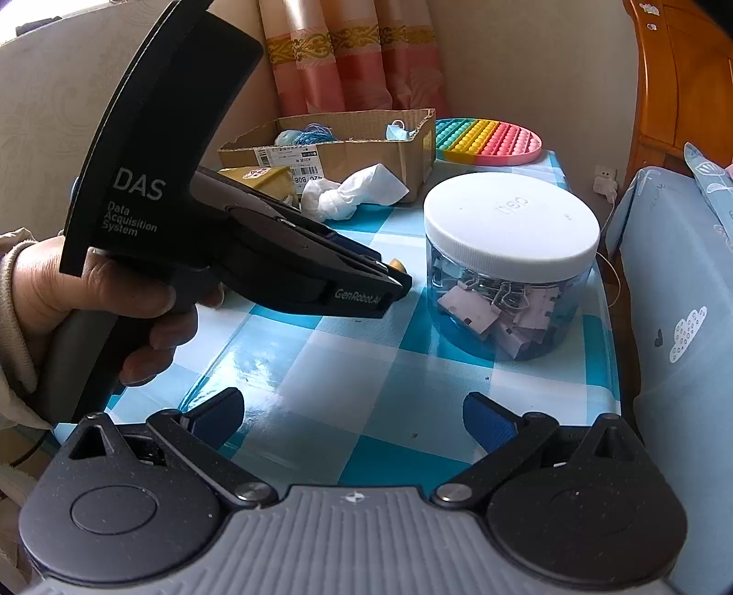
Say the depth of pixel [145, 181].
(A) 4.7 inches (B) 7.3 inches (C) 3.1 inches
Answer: (C) 3.1 inches
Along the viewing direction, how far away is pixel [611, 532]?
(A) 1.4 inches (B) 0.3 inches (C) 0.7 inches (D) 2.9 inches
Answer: (A) 1.4 inches
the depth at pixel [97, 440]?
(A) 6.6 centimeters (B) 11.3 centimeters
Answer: (A) 6.6 centimeters
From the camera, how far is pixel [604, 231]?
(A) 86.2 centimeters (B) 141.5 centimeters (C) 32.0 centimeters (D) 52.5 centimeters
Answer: (A) 86.2 centimeters
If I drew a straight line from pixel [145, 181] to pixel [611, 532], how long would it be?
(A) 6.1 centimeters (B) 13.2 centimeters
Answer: (B) 13.2 centimeters
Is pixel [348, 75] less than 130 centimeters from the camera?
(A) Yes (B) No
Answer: (A) Yes
